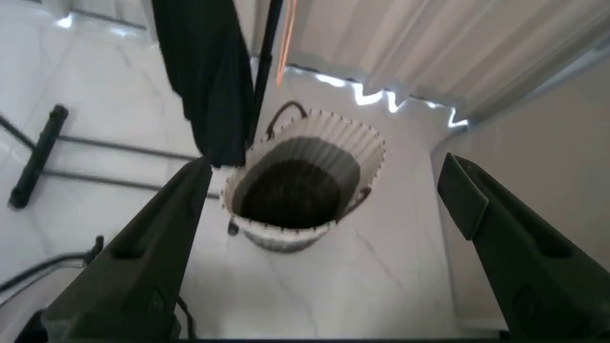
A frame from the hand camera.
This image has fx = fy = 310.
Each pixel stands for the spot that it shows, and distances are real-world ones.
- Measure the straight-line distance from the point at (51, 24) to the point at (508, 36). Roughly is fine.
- 1.9 m
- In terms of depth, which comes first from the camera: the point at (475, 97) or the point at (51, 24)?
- the point at (51, 24)
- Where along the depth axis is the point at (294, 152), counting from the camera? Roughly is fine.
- 1.1 m
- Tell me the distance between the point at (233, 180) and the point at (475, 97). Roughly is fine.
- 1.4 m
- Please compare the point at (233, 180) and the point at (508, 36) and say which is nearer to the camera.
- the point at (233, 180)
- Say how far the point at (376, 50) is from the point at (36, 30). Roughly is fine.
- 1.4 m
